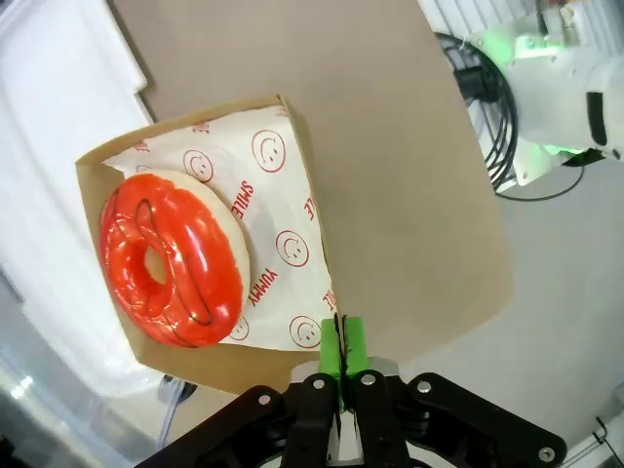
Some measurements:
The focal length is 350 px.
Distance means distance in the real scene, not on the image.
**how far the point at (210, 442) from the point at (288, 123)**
Approximately 113 mm.

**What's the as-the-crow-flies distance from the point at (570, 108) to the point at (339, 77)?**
Approximately 267 mm.

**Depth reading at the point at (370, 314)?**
Approximately 385 mm.

